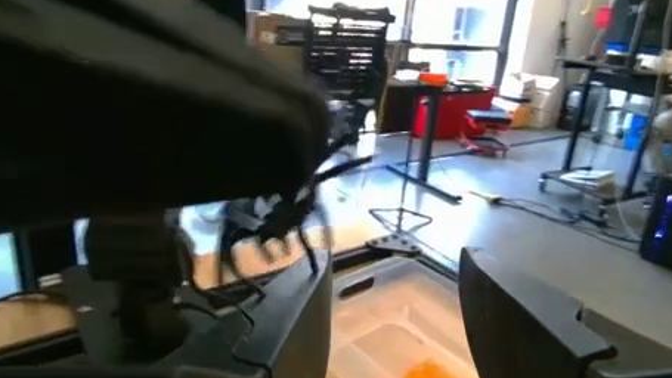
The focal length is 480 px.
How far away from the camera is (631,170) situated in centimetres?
337.7

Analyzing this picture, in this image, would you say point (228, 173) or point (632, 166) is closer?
point (228, 173)

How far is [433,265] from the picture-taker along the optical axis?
2.236 feet

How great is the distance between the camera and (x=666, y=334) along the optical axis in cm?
204.7

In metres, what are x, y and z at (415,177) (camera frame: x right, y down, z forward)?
(0.615, -0.086, 3.646)

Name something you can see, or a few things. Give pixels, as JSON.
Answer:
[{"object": "black spider", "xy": [272, 219]}]

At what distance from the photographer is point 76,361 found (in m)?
0.455

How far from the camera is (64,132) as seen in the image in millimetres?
68

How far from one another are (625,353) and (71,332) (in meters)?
0.540

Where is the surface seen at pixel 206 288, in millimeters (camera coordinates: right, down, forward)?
(-150, 116, 566)

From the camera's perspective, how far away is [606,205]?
329.1 cm

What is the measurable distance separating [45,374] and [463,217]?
3.180 metres

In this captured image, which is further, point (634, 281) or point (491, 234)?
point (491, 234)

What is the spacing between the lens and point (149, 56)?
0.064m

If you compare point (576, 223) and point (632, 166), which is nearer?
point (576, 223)

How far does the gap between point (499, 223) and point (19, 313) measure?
287.2cm

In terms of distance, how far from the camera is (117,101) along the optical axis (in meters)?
0.064

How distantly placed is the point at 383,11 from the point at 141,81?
7.998 feet
